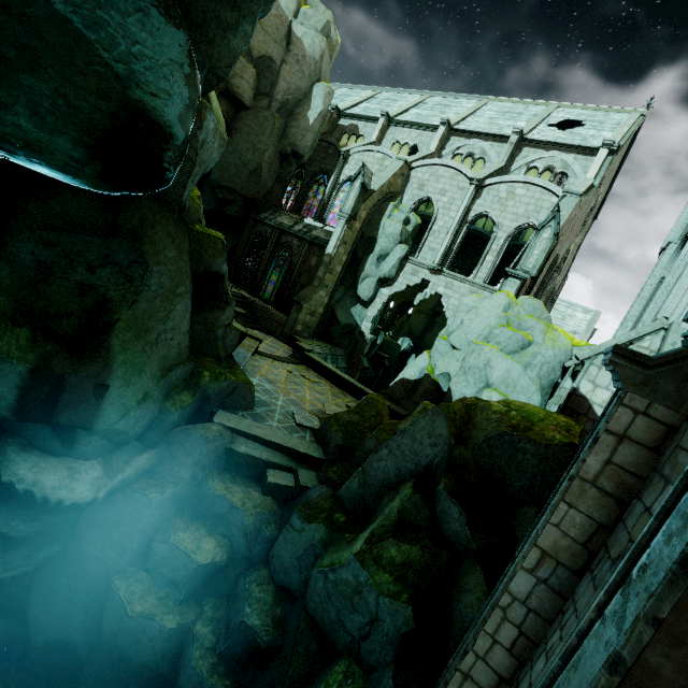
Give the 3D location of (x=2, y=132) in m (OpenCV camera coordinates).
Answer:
(-4.75, -2.94, 4.79)

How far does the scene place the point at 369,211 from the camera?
81.0ft

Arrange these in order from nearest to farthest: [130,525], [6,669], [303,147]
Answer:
[130,525], [6,669], [303,147]

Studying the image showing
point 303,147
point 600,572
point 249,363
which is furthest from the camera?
point 303,147

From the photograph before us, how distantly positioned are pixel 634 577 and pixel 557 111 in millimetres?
36937

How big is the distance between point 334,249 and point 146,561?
19823 mm

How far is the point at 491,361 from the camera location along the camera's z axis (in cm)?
1498

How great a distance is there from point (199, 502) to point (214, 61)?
10253 millimetres

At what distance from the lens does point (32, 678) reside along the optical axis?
9203 mm

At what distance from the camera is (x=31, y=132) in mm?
4859

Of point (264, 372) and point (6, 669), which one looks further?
point (264, 372)

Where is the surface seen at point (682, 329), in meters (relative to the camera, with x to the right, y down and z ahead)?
(7.15, -0.31, 7.27)

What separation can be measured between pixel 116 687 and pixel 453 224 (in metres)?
25.8

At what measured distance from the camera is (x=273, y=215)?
28.5 metres

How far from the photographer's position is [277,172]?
2861cm

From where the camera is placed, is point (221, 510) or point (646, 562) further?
point (221, 510)

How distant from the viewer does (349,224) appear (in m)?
23.7

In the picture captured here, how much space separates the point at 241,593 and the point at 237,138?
28.0 m

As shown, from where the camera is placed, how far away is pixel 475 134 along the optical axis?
2742 cm

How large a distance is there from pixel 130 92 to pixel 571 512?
835 centimetres

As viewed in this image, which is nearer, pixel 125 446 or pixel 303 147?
pixel 125 446

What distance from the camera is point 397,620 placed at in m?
5.54

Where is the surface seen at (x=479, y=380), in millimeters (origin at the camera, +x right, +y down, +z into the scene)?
(6022, 1595, 15234)
